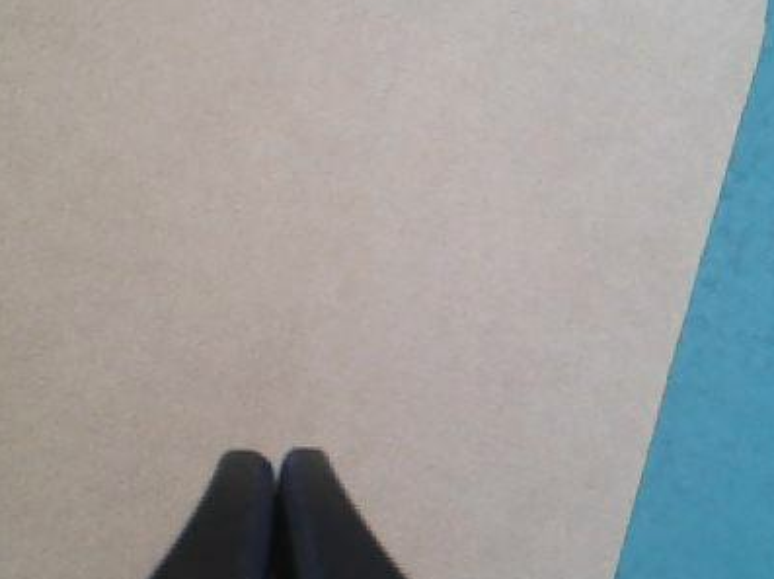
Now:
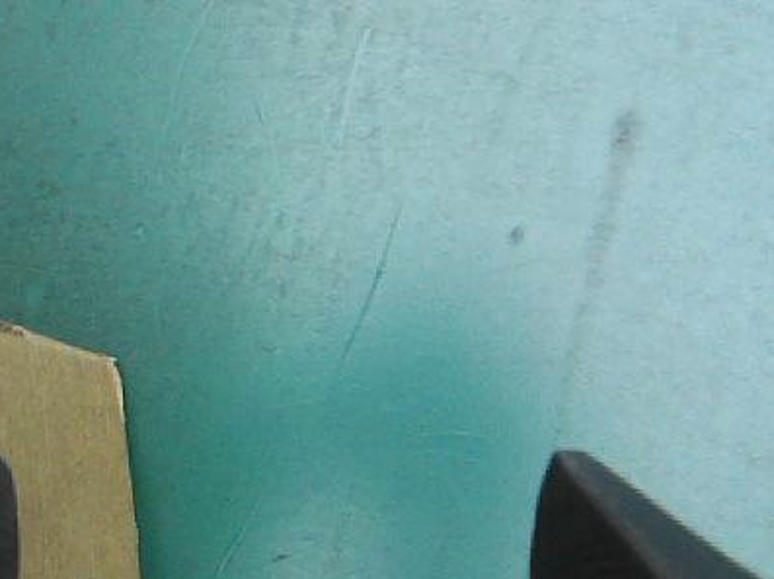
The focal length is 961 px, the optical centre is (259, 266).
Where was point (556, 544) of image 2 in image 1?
on the gripper
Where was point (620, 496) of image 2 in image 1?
on the gripper
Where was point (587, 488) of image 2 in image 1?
on the gripper
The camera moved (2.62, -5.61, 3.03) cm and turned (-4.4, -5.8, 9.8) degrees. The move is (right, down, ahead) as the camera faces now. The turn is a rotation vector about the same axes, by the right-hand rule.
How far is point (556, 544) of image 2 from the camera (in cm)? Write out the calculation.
Same point in image 1: it moves with the camera, so can't triangulate
Depth by eye ~ 11.2 cm
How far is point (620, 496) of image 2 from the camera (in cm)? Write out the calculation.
Same point in image 1: it moves with the camera, so can't triangulate
Depth by eye ~ 10.5 cm
